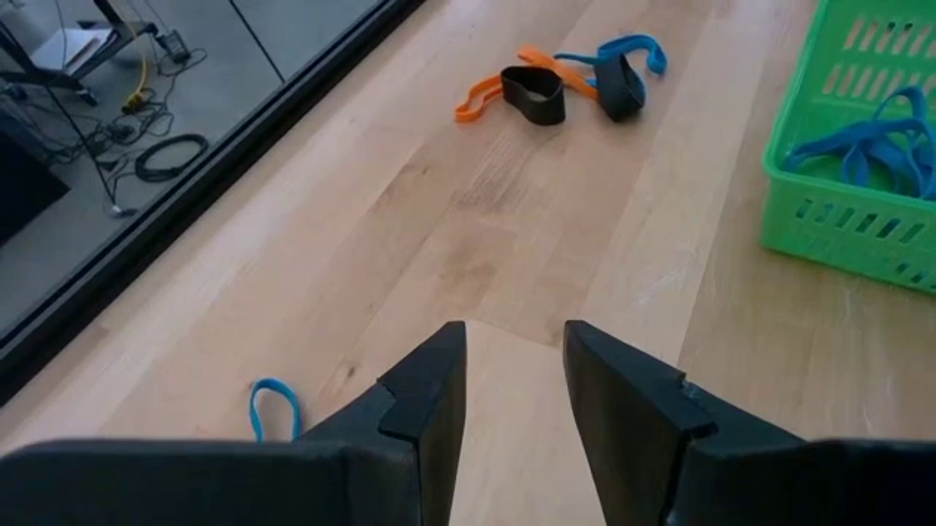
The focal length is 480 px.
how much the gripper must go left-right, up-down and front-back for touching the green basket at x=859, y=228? That's 5.7 inches to the right, 0.2 inches up and 3.3 inches forward.
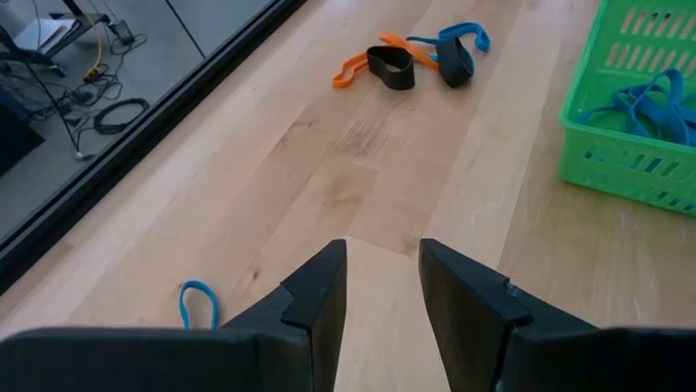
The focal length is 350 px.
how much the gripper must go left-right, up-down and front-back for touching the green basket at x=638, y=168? That's 5.6 inches to the right, 0.3 inches up and 3.3 inches forward.
